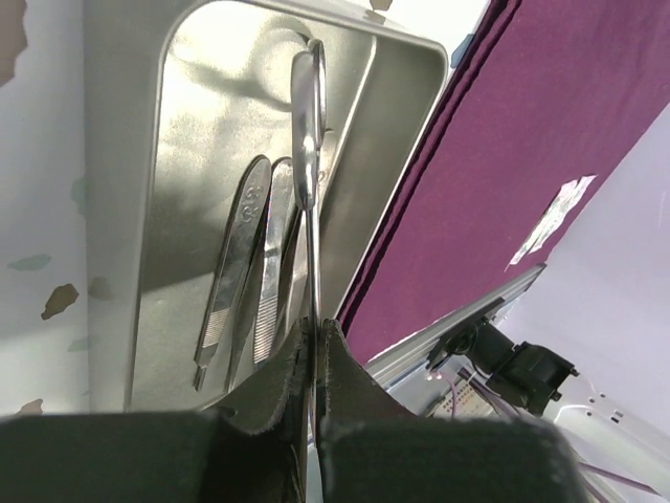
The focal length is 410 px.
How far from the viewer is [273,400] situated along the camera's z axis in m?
0.078

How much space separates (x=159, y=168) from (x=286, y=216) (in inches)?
2.15

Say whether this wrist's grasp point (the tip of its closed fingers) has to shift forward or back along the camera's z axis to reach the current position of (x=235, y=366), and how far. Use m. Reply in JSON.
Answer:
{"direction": "forward", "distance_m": 0.051}

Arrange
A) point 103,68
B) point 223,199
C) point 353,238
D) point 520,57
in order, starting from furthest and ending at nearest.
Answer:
point 520,57 > point 353,238 > point 223,199 > point 103,68

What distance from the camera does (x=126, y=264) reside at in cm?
8.7

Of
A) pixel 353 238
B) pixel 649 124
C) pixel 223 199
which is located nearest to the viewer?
pixel 223 199

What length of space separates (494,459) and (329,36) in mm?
118

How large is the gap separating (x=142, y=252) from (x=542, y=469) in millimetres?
76

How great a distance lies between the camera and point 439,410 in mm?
1055

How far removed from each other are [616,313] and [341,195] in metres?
0.786

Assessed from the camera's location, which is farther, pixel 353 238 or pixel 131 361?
pixel 353 238

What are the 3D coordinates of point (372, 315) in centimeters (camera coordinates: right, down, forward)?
(2.1, 4.3, 28.6)

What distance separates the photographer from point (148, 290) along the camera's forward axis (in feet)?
0.436

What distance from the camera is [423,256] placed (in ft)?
0.927

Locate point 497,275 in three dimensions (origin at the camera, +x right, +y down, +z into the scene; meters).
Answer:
(0.195, 0.025, 0.510)

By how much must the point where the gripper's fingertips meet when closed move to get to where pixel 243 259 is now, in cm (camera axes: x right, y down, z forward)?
(-2.8, -2.3, 0.4)

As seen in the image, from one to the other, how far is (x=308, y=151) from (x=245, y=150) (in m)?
0.026

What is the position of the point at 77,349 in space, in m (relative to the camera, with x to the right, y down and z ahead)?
(-0.084, 0.030, 0.129)

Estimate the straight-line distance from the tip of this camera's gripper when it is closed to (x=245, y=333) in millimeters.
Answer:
46

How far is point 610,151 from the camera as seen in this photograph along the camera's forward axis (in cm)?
52.0

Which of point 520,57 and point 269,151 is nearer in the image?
point 269,151

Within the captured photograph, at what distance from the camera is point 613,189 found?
705 mm

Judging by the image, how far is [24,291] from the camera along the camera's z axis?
0.104 metres

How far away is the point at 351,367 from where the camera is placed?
9.8 centimetres

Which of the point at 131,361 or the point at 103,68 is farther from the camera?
the point at 131,361

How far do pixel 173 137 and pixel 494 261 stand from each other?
0.409 m

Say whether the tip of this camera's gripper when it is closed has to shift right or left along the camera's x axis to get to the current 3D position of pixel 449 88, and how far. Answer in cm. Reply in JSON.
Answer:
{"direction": "right", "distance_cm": 5.5}
